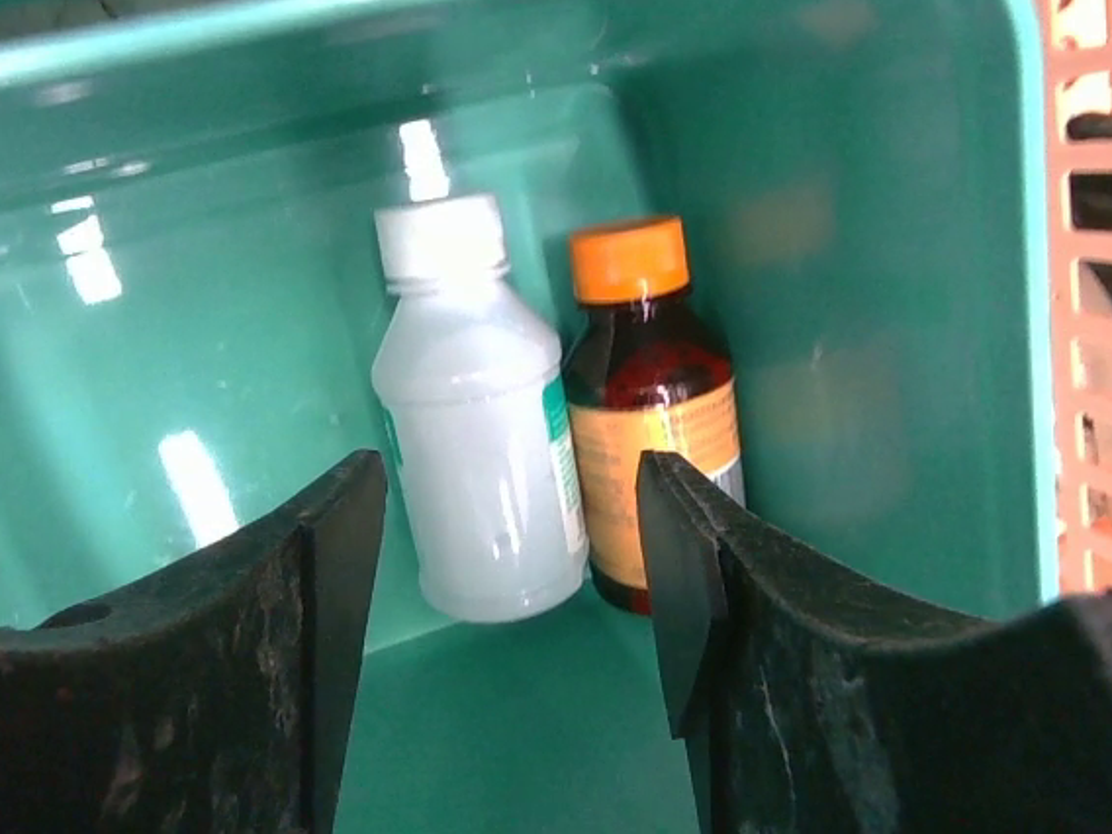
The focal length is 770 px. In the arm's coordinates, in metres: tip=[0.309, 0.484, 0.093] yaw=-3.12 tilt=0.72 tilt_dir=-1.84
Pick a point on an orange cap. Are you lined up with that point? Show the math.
Orange cap: pixel (629, 261)
Spot straight below the gripper: (482, 422)
Gap right in the picture ≈ 0.035 m
Gap up in the picture ≈ 0.036 m
Picture right, in the arm's axes = (cos(yaw), sin(yaw)) = (cos(-3.12), sin(-3.12)) = (-1.000, -0.022)
Picture up, in the arm's axes = (-sin(yaw), cos(yaw)) = (0.022, -1.000)
Move = gap right × picture right + gap up × picture up = 0.035 × (-1.000, -0.022) + 0.036 × (0.022, -1.000) = (-0.034, -0.037) m
Goal = tip + move = (0.309, 0.484) + (-0.034, -0.037) = (0.275, 0.447) m
Distance to move = √((-0.034)² + (-0.037)²) = 0.050 m
Lined up (within 0.02 m)? 0.050 ≥ 0.02, so no
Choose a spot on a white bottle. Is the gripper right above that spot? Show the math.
White bottle: pixel (474, 453)
Spot straight below the gripper: (482, 422)
Gap right in the picture ≈ -0.001 m
Gap up in the picture ≈ -0.007 m
Picture right, in the arm's axes = (cos(yaw), sin(yaw)) = (cos(-3.12), sin(-3.12)) = (-1.000, -0.022)
Picture up, in the arm's axes = (-sin(yaw), cos(yaw)) = (0.022, -1.000)
Move = gap right × picture right + gap up × picture up = -0.001 × (-1.000, -0.022) + (-0.007) × (0.022, -1.000) = (0.001, 0.007) m
Goal = tip + move = (0.309, 0.484) + (0.001, 0.007) = (0.310, 0.491) m
Distance to move = √(0.001² + 0.007²) = 0.007 m
Lined up (within 0.02 m)? 0.007 < 0.02, so yes
